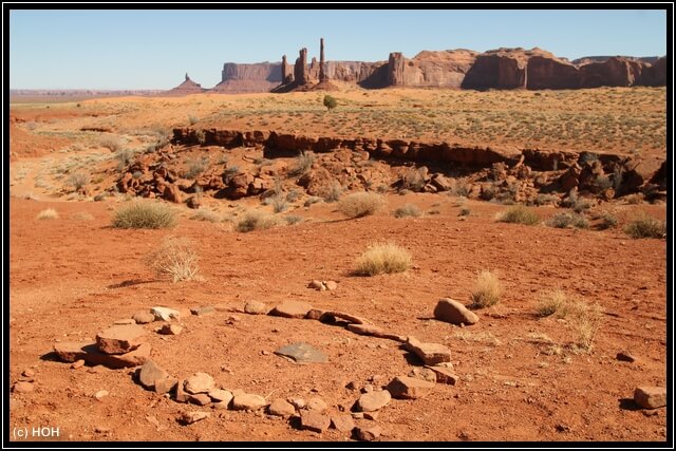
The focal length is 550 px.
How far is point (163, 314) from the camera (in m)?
6.59
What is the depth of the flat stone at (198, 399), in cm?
477.3
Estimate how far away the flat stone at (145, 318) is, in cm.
646.5
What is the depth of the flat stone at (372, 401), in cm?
489.1
